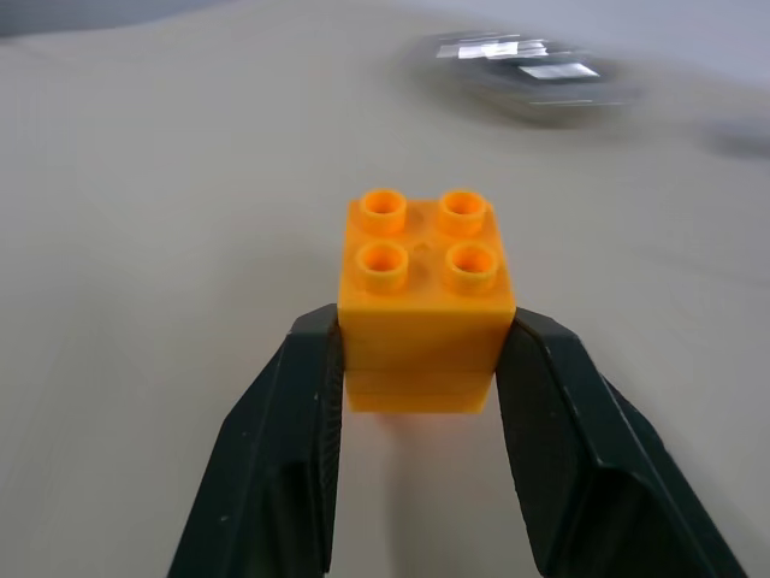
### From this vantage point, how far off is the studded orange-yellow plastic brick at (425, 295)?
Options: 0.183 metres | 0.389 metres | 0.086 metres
0.086 metres

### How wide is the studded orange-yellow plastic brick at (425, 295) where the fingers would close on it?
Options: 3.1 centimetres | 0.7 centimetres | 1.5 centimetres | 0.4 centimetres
3.1 centimetres

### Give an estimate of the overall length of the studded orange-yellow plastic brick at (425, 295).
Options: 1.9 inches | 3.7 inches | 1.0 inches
1.9 inches

